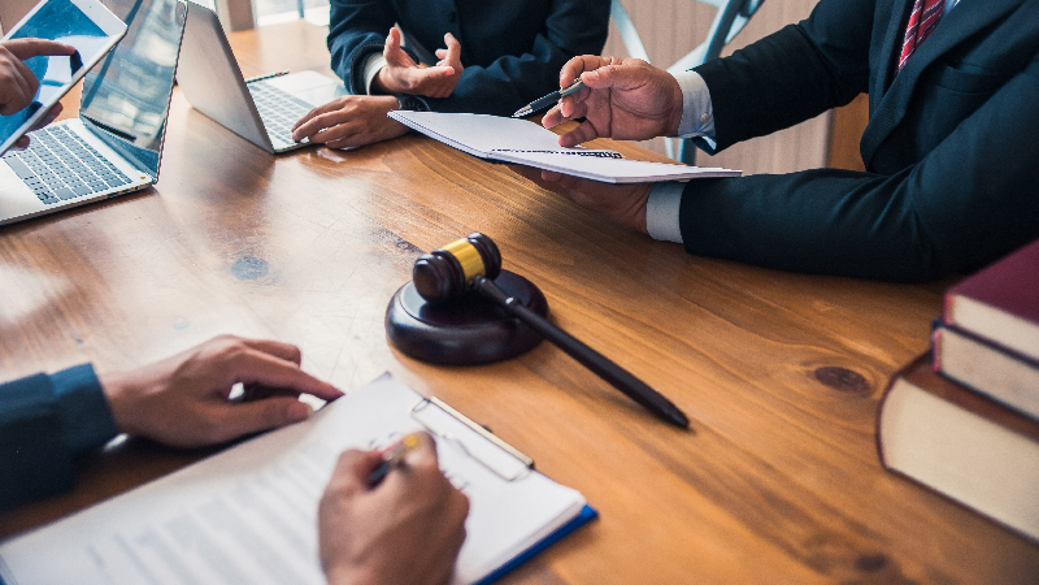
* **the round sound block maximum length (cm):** 11
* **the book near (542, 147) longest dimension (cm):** 30
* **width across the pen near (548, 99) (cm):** 1
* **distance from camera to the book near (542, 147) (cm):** 101
